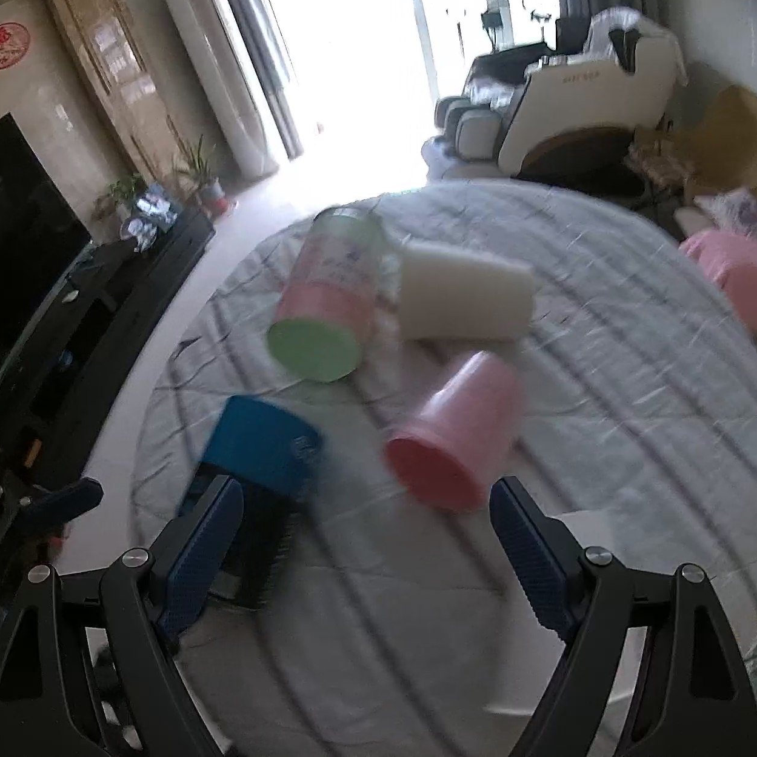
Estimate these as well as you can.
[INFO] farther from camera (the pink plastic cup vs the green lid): The green lid.
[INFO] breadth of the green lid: 2.4 inches.
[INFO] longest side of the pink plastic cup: 3.3 inches.
